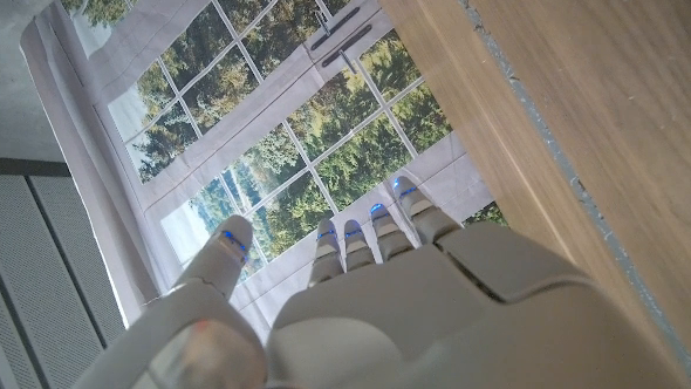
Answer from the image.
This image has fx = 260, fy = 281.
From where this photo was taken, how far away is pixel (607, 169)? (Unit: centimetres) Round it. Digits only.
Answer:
20
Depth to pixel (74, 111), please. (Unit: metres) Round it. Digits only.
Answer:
0.74
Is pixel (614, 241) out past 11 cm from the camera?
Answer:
yes
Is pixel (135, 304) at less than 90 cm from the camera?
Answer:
yes
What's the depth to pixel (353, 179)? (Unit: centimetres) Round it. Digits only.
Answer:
56
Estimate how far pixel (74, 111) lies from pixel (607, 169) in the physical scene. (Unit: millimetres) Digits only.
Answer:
1100
